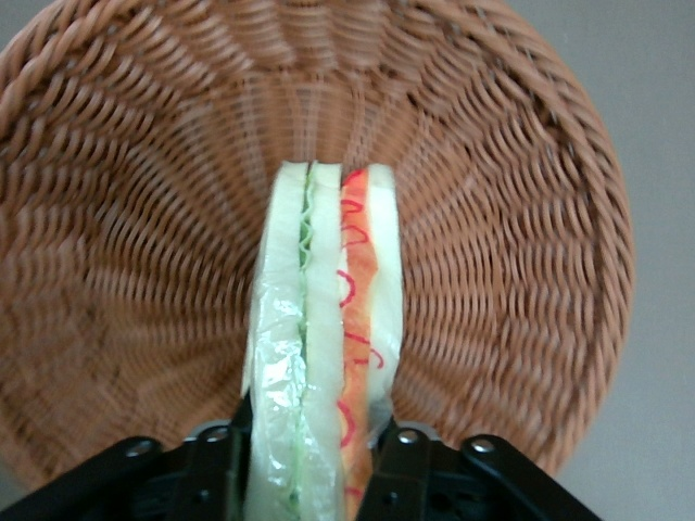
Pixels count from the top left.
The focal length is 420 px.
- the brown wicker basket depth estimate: 19.8 centimetres.
